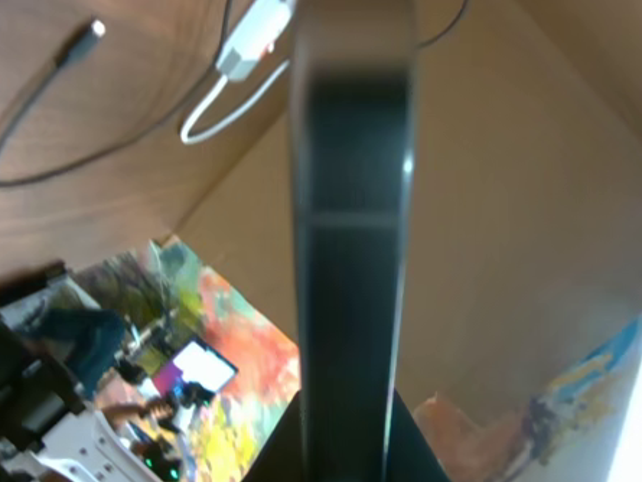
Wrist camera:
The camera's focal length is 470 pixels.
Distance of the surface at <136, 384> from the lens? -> About 81.4 inches
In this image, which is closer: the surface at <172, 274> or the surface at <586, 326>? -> The surface at <586, 326>
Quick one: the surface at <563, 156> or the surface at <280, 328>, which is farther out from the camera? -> The surface at <280, 328>
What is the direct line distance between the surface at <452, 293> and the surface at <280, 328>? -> About 14.7 inches
